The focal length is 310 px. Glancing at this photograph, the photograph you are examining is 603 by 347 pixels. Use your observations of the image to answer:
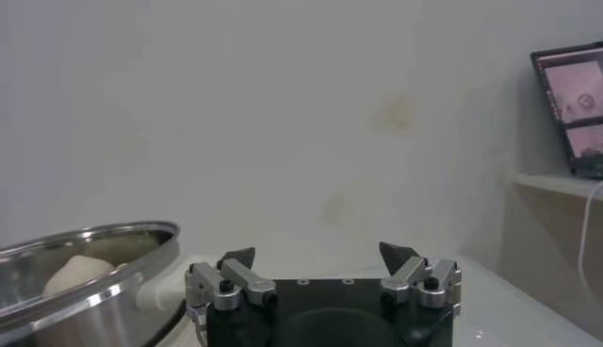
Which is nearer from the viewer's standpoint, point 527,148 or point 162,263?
point 162,263

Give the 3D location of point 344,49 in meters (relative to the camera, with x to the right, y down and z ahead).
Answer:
(0.082, -0.262, 0.627)

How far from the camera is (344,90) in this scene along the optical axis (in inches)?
25.06

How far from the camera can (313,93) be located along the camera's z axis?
63.1cm

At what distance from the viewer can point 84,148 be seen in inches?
24.00

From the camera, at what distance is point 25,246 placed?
0.407m

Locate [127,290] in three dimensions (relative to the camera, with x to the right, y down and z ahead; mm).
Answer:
(-141, 89, 246)

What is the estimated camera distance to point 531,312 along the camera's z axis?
1.519ft

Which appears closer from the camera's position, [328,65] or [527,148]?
[328,65]

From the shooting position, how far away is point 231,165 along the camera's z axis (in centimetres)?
63.3

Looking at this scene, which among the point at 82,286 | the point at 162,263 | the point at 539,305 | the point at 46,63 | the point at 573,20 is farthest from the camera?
the point at 573,20

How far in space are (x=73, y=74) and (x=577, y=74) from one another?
3.339ft

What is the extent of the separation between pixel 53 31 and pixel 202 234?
1.560ft

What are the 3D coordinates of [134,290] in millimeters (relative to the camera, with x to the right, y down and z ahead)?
(-138, 91, 250)

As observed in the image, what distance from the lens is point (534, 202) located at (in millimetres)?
708

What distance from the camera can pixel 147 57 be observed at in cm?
59.5

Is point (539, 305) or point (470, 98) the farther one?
point (470, 98)

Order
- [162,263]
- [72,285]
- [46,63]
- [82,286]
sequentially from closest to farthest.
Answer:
1. [82,286]
2. [162,263]
3. [72,285]
4. [46,63]

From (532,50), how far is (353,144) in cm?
44.6

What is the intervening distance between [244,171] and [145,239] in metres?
0.259

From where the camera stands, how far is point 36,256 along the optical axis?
408 millimetres

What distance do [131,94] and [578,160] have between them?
891 mm

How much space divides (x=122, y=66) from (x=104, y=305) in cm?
51.9
